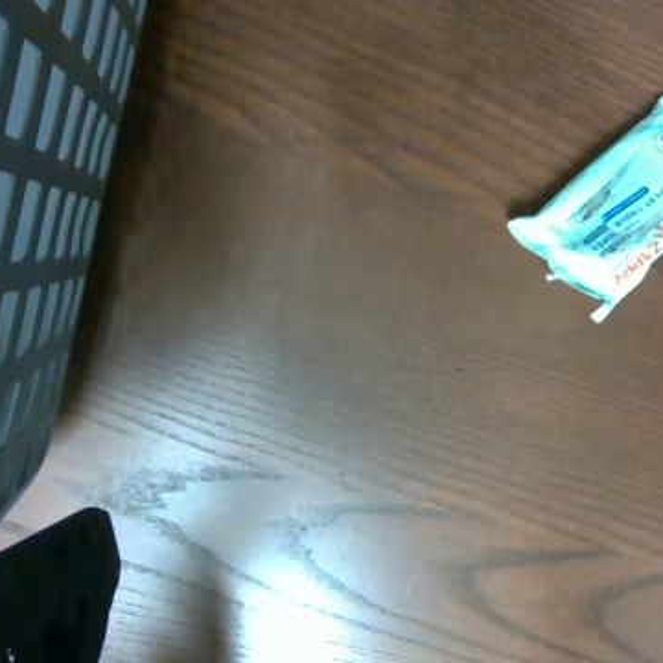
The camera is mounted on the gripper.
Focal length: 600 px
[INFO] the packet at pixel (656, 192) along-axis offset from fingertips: 27.1 cm
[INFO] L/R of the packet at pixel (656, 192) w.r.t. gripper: Right
